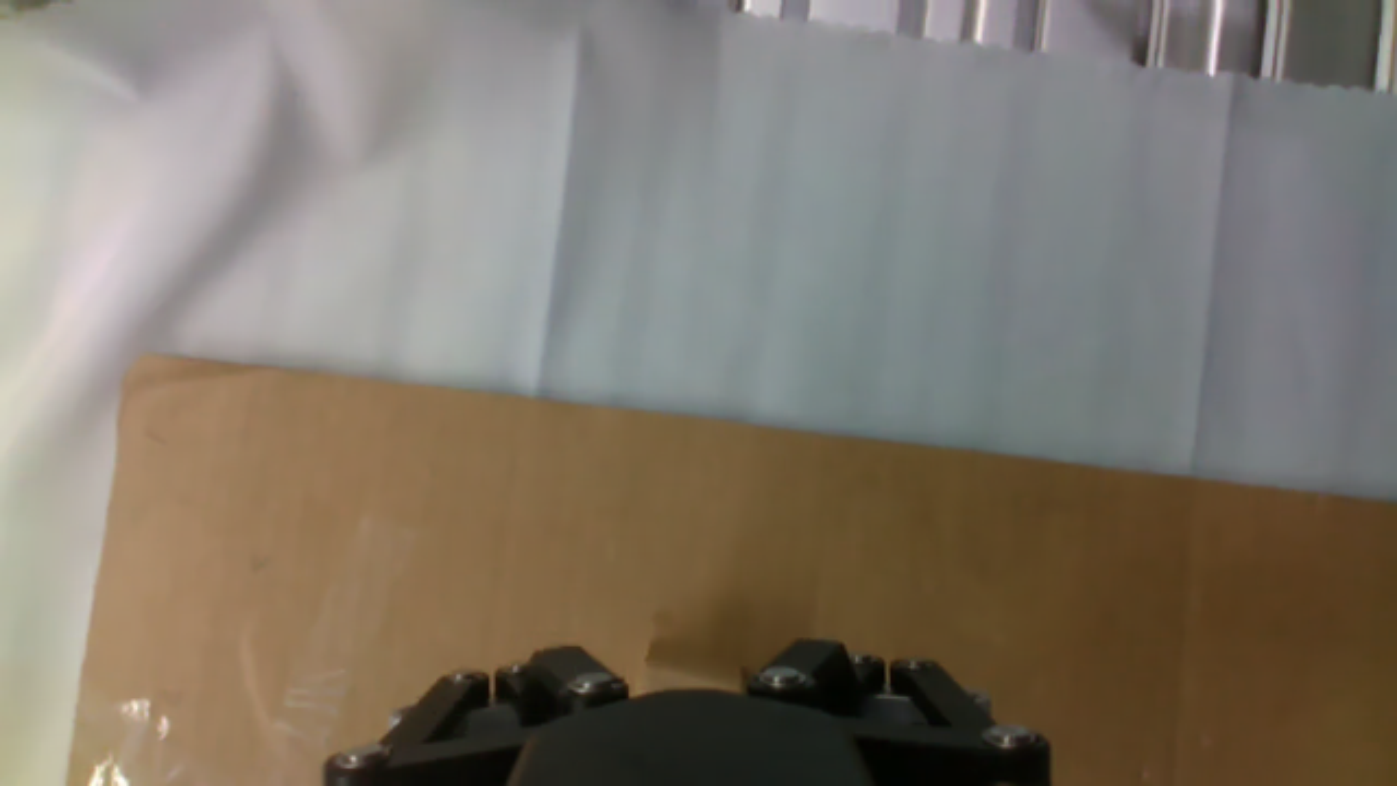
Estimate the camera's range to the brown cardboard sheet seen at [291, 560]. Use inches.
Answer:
Approximately 12.5 in
